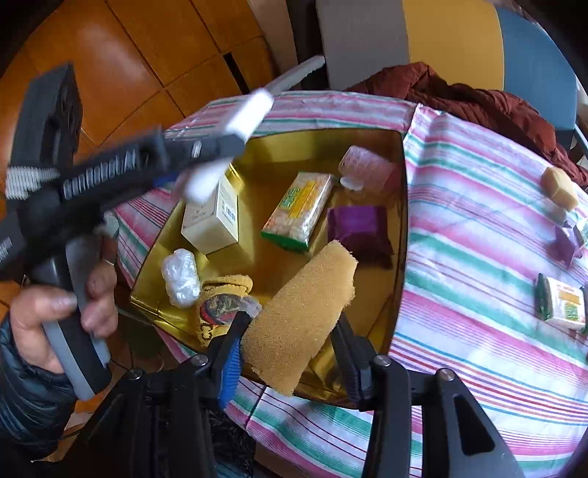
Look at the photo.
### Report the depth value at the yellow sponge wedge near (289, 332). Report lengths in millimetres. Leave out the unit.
97

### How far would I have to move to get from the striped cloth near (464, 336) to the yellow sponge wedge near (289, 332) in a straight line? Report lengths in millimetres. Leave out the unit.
165

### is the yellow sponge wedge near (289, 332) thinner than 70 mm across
Yes

